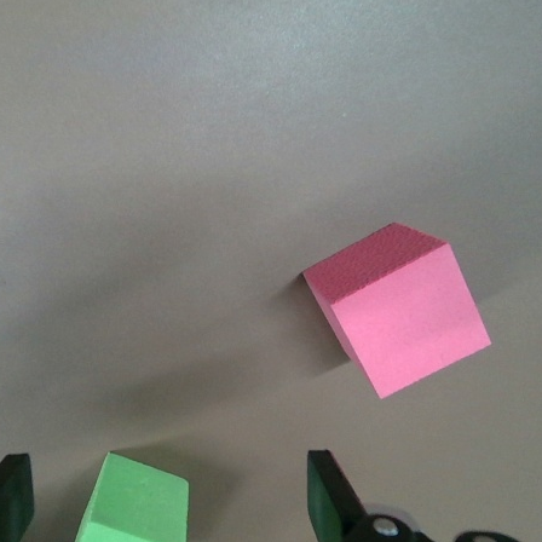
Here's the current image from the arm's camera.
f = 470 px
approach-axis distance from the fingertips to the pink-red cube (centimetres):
6
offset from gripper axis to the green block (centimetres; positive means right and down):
-3, 9
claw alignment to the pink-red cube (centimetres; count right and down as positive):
11, -4
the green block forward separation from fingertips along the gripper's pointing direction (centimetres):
9
